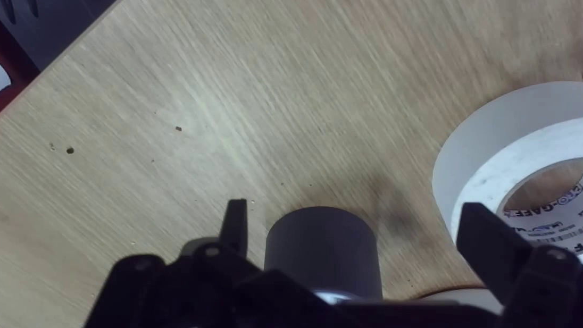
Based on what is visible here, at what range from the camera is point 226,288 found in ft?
0.32

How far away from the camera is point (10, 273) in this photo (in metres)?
0.39

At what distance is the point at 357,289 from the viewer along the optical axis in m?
0.27

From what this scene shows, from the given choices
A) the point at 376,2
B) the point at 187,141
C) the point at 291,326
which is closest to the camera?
the point at 291,326

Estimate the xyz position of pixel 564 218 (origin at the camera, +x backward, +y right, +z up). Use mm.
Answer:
(-287, 198, -40)

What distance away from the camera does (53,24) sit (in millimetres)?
596

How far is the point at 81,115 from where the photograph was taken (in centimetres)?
28.9

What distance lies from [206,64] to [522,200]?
0.26 metres

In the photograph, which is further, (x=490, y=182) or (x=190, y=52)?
(x=190, y=52)

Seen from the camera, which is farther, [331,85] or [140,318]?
[331,85]

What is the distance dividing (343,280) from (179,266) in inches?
7.01

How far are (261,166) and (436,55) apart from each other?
145 mm

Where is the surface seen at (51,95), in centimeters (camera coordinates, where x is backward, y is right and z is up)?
(-28.3, -17.6, 5.0)

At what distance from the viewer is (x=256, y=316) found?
89 mm

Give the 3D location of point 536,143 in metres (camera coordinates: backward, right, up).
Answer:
(-0.224, 0.139, 0.011)

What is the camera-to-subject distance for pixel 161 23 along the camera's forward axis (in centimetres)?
25.0

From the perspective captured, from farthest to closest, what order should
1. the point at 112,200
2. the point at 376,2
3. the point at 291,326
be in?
1. the point at 112,200
2. the point at 376,2
3. the point at 291,326

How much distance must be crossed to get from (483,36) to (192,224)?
26.2 centimetres

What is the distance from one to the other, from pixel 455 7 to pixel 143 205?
0.28 meters

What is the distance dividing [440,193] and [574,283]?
0.18 metres

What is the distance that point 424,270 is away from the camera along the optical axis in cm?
35.7

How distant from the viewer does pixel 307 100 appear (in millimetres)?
272

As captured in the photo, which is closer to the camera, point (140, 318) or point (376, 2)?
point (140, 318)
